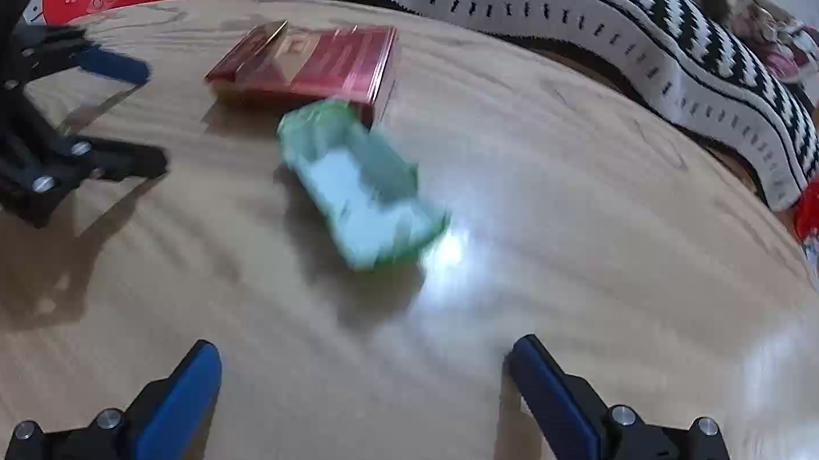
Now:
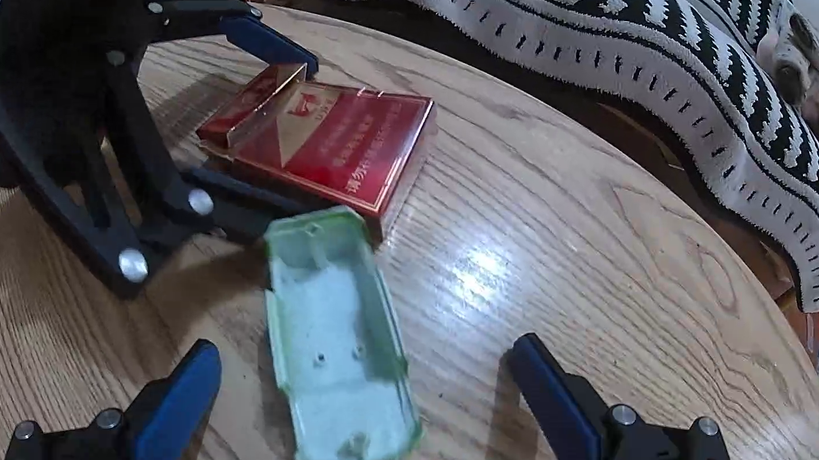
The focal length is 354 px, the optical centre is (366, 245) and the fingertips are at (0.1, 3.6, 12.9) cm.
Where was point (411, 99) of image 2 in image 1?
[379, 30]
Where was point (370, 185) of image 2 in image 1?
[360, 87]
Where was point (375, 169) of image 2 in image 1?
[361, 76]
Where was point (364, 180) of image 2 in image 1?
[355, 84]
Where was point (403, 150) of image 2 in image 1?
[380, 61]
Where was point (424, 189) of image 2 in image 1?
[399, 98]
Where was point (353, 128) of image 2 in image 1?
[337, 54]
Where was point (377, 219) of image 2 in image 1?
[370, 107]
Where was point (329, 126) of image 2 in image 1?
[318, 56]
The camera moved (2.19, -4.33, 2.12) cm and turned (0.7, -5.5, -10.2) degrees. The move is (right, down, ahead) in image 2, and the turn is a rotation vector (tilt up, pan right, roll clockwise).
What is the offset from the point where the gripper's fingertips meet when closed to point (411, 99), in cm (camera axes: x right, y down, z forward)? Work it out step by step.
Same point in image 1: (379, 30)
Lens distortion: too large to triangulate
Depth by eye ≈ 13.1 cm
Right of the camera ≈ 1.8 cm
Down from the camera ≈ -5.8 cm
From the fingertips = (right, down, depth) − fingertips = (1.8, -5.8, 13.1) − (0.1, 3.6, 12.9) = (1.7, -9.4, 0.2) cm
Between the fingers? no
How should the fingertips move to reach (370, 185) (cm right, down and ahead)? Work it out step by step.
Same point in image 1: (360, 87)
Lens distortion: too large to triangulate
Depth by eye ≈ 11.4 cm
Right of the camera = (x − centre x) × depth / focal length = (370 − 366) × 11.4 / 354 = 0.1 cm
Down from the camera = (y − centre y) × depth / focal length = (185 − 245) × 11.4 / 354 = -1.9 cm
From the fingertips = (right, down, depth) − fingertips = (0.1, -1.9, 11.4) − (0.1, 3.6, 12.9) = (0.0, -5.5, -1.5) cm
Between the fingers? no
